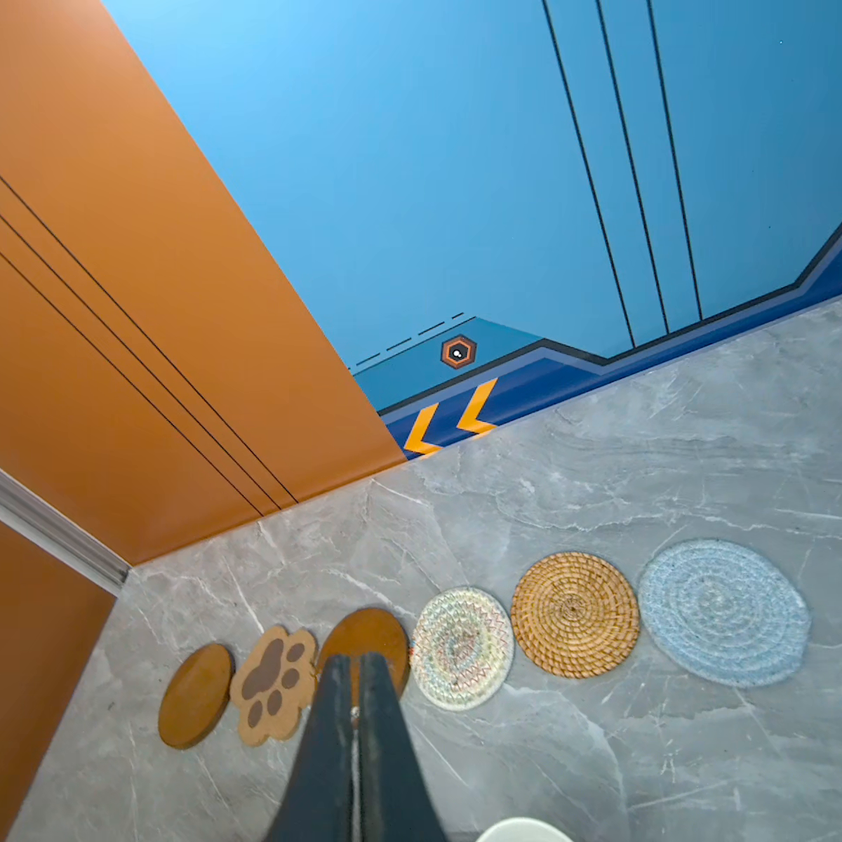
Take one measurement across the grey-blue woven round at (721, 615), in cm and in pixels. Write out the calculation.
True span ≈ 10.3 cm
Edge pixels: (705, 678), (741, 545)
Span in pixels = sqrt((741 - 705)^2 + (678 - 545)^2) = 138 px
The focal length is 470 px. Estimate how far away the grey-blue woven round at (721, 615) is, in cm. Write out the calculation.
Depth = focal length * true span / span in pixels = 470 * 10.3 / 138 = 35.1 cm
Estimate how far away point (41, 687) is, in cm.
73.3
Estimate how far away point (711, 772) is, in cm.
30.9
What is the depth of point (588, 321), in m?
0.552
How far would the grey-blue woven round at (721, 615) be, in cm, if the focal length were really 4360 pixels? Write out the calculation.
Depth = focal length * true span / span in pixels = 4360 * 10.3 / 138 = 325.4 cm
